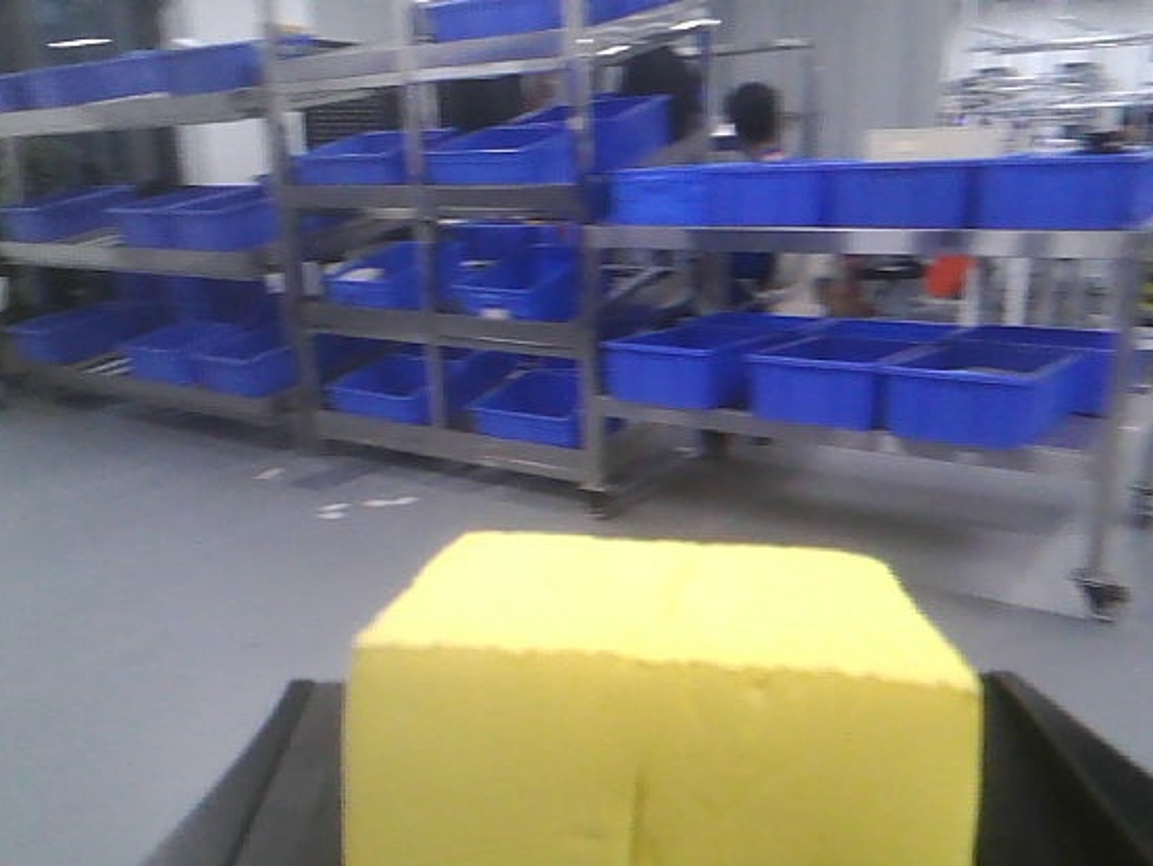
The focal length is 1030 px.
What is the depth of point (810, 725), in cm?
8.0
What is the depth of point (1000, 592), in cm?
242.7
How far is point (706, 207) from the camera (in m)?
2.550
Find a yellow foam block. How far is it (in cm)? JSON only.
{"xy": [662, 752], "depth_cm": 8.1}
